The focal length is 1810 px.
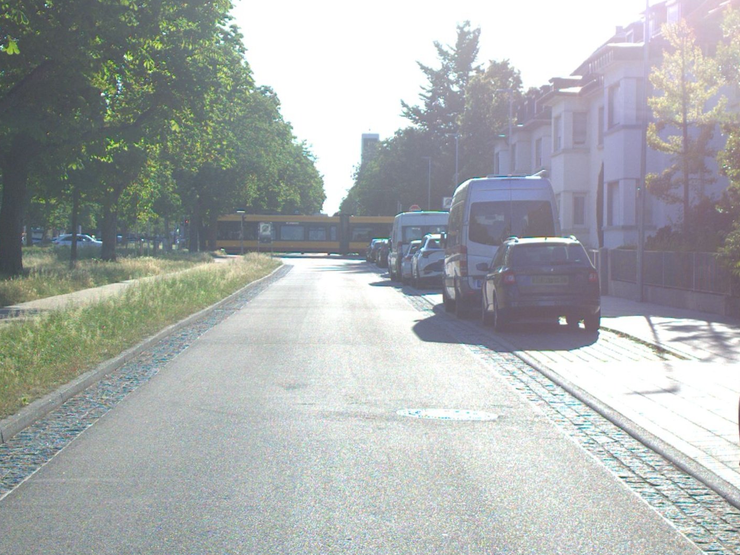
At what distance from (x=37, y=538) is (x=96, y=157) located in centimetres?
3885

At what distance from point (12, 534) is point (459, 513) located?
252 cm

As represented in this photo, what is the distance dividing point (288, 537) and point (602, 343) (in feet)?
59.7

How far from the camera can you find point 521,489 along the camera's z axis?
438 inches

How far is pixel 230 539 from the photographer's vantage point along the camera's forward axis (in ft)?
29.3

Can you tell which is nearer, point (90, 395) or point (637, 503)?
point (637, 503)

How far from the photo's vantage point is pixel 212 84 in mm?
47323

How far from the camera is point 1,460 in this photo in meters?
12.3

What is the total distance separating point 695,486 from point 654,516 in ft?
4.96

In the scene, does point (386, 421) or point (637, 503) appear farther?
point (386, 421)

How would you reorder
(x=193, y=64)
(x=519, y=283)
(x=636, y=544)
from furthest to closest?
(x=193, y=64), (x=519, y=283), (x=636, y=544)

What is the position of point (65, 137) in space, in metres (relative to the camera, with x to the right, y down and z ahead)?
(-7.87, -3.60, 46.53)

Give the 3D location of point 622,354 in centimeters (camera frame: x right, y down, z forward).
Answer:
(339, 103, 2429)

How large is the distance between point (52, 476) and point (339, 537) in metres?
2.93

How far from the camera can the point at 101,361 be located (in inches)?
787

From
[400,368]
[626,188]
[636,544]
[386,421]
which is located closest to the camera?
[636,544]

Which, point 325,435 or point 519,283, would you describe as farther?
point 519,283

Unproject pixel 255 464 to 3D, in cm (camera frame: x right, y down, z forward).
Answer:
(-76, 122, 1192)

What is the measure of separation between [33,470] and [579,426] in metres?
5.23

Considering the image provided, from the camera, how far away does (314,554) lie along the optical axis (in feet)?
28.2

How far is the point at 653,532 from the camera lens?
957 centimetres

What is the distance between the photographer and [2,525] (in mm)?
9432

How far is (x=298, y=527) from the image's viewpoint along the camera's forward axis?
9291mm
